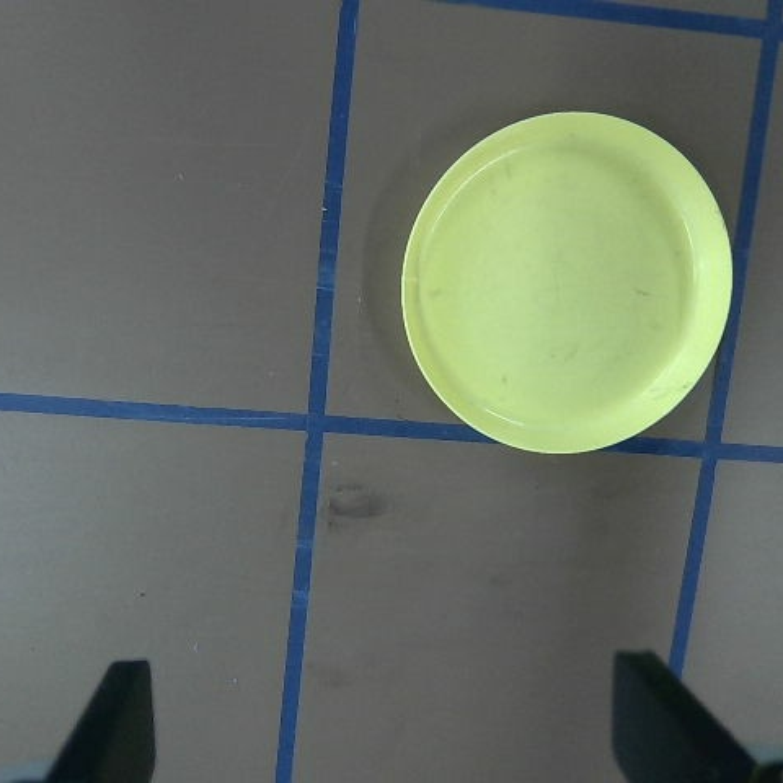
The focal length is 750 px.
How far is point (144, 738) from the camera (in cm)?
13.8
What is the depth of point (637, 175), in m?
0.415
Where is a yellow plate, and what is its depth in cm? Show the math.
Position in the image: (565, 289)
Edge pixels: (566, 113), (566, 451)
Size in pixels = 451 − 113 = 338 px
Actual size ≈ 18.5 cm
Distance = focal length × actual size / size in pixels = 750 × 18.5 / 338 = 41.1 cm
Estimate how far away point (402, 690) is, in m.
0.461
